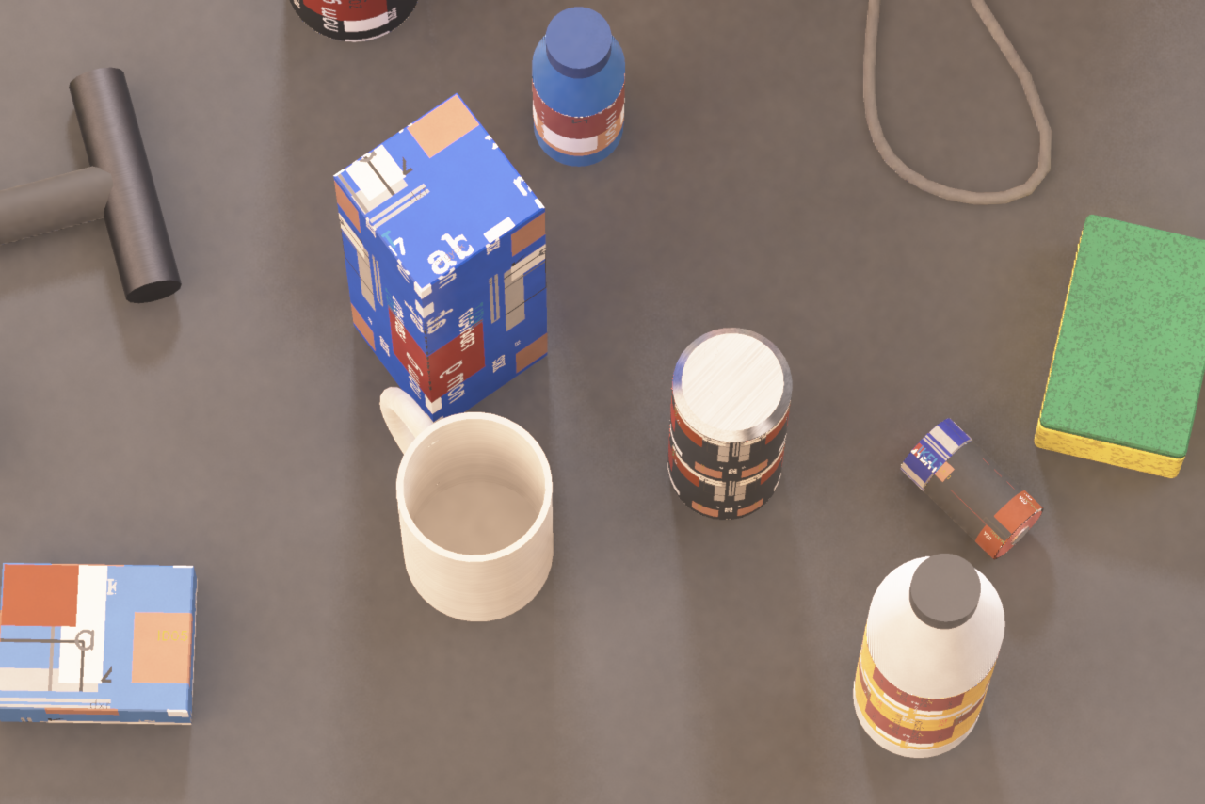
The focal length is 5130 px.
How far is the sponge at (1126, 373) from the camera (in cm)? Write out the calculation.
Real span ≈ 11.1 cm
Opposite edges: (1106, 462), (1159, 230)
Span in the image = √((1159 − 1106)² + (462 − 230)²) = 238 px
Depth = focal length × real span / span in the image = 5130 × 11.1 / 238 = 239.3 cm
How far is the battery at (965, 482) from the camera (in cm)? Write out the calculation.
Real span ≈ 6.4 cm
Opposite edges: (921, 439), (1022, 537)
Span in the image = √((1022 − 921)² + (537 − 439)²) = 141 px
Depth = focal length × real span / span in the image = 5130 × 6.4 / 141 = 232.9 cm
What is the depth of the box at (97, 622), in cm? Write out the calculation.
Real span ≈ 7.2 cm
Opposite edges: (96, 722), (99, 565)
Span in the image = √((99 − 96)² + (722 − 565)²) = 157 px
Depth = focal length × real span / span in the image = 5130 × 7.2 / 157 = 235.3 cm
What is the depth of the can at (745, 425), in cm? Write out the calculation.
Real span ≈ 5.2 cm
Opposite edges: (670, 416), (786, 431)
Span in the image = √((786 − 670)² + (431 − 416)²) = 117 px
Depth = focal length × real span / span in the image = 5130 × 5.2 / 117 = 228.0 cm
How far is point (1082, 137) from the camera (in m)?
2.441
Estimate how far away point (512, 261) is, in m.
2.244
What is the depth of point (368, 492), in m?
2.388
